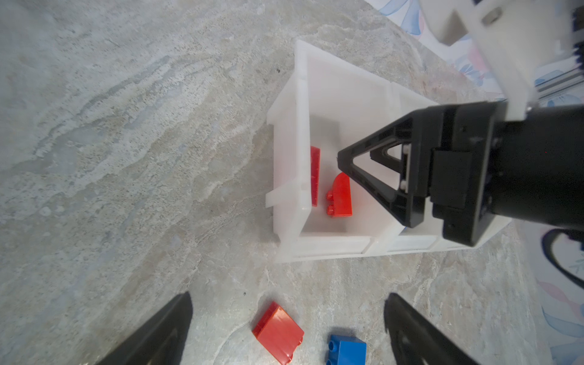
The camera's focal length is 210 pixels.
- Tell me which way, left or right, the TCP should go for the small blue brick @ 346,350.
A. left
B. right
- B
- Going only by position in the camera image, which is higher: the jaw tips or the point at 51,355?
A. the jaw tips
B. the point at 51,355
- A
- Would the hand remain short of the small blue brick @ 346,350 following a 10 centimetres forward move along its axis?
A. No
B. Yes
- A
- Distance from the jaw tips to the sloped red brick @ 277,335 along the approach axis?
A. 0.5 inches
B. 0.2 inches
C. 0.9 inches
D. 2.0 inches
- D
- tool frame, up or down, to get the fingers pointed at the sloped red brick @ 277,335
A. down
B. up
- A
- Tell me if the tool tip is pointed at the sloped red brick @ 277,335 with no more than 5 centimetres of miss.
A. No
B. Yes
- A
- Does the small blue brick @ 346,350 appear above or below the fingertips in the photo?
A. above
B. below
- B
